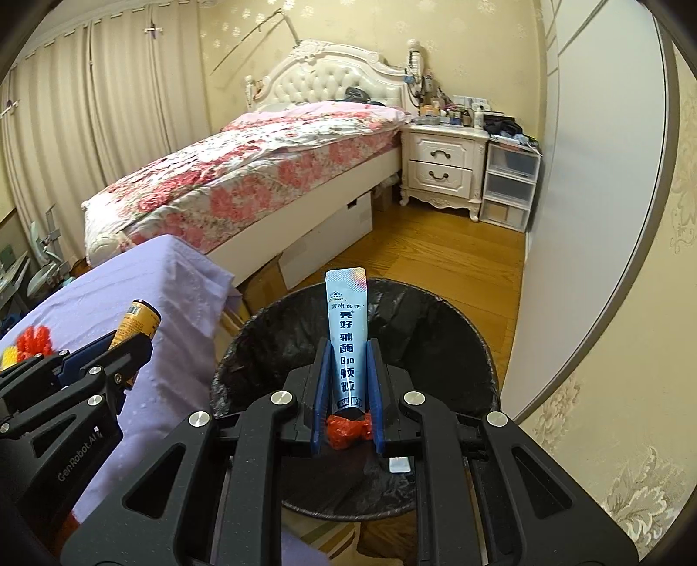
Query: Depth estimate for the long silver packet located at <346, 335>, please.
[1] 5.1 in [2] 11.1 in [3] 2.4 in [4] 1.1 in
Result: 1
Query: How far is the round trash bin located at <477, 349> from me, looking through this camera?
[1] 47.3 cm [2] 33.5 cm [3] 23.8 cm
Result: 3
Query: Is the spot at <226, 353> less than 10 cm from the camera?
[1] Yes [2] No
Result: 2
